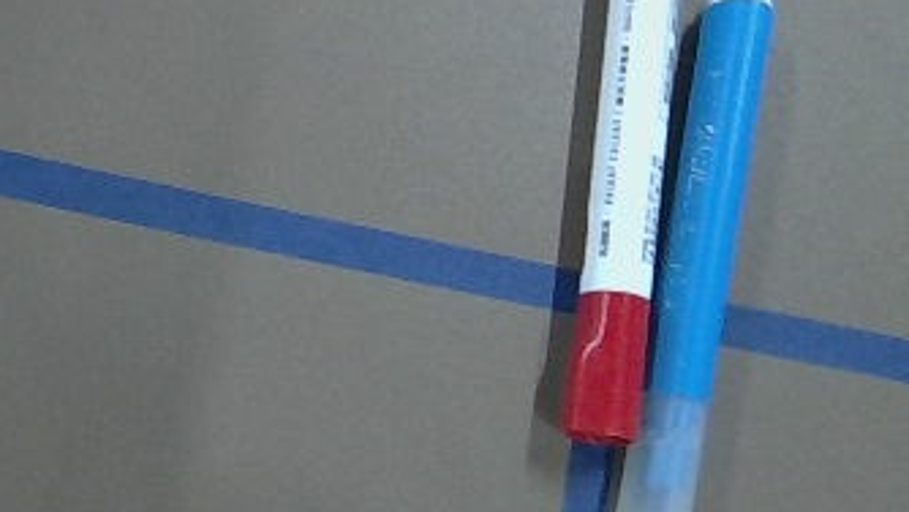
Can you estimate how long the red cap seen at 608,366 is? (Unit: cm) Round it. around 3 cm
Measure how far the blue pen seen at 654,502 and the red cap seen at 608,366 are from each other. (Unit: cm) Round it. I get 3 cm.
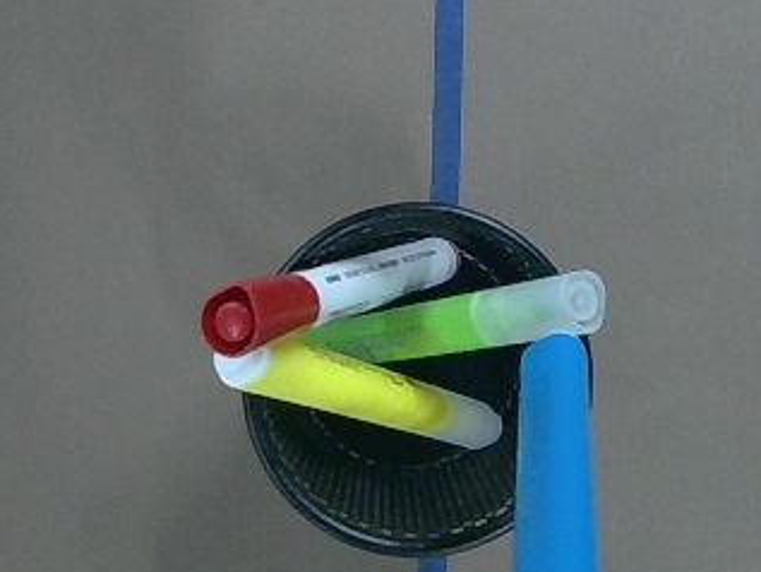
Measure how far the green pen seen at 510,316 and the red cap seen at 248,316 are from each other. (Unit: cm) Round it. I get 7 cm.
